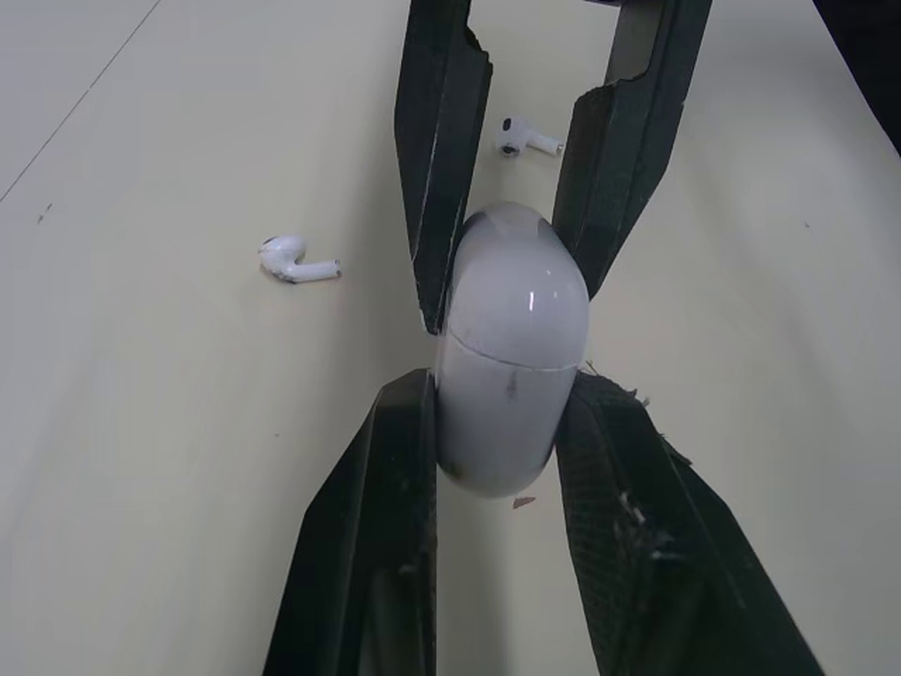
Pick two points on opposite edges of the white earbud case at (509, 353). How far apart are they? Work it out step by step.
Real size ≈ 4.6 cm
Edge pixels: (480, 494), (539, 213)
Size in pixels = sqrt((539 - 480)^2 + (494 - 213)^2) = 287 px
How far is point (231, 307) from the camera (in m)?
0.208
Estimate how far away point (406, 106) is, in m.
0.092
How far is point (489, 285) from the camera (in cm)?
7.6
